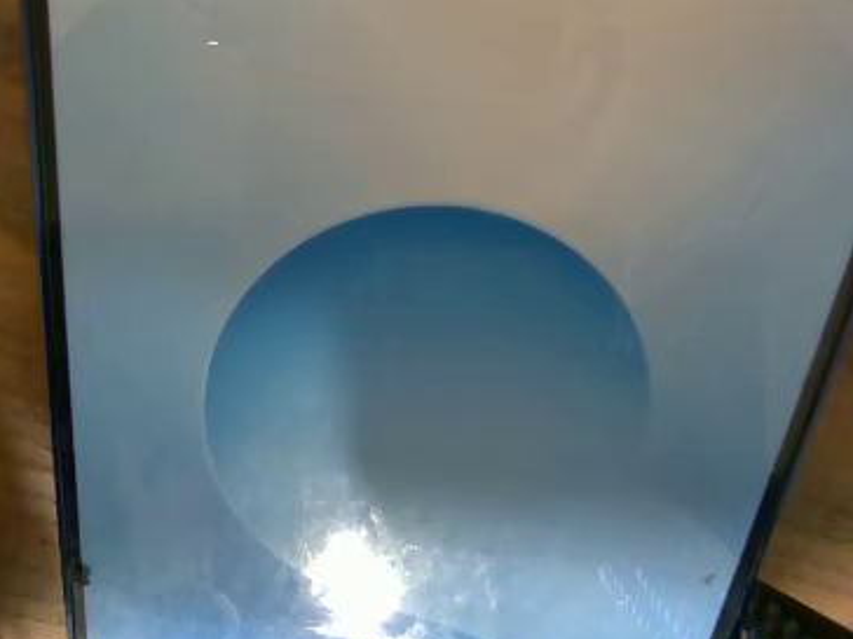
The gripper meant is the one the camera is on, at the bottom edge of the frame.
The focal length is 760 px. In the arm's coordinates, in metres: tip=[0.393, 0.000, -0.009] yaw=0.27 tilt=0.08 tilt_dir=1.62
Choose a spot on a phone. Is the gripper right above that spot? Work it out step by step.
Phone: at (474, 165)
Going straight down, the gripper lands at: (328, 611)
Gap right in the image ~ 0.013 m
Gap up in the image ~ 0.057 m
Image right, in the arm's axes = (cos(yaw), sin(yaw)) = (cos(0.27), sin(0.27)) = (0.964, 0.267)
Image up, in the arm's axes = (-sin(yaw), cos(yaw)) = (-0.267, 0.964)
Move = gap right * image right + gap up * image up = 0.013 * (0.964, 0.267) + 0.057 * (-0.267, 0.964) = (-0.003, 0.058) m
Goal = tip + move = (0.393, 0.000) + (-0.003, 0.058) = (0.390, 0.058) m
Distance to move = sqrt((-0.003)**2 + 0.058**2) = 0.058 m
Lined up (within 0.02 m)? 0.058 >= 0.02, so no
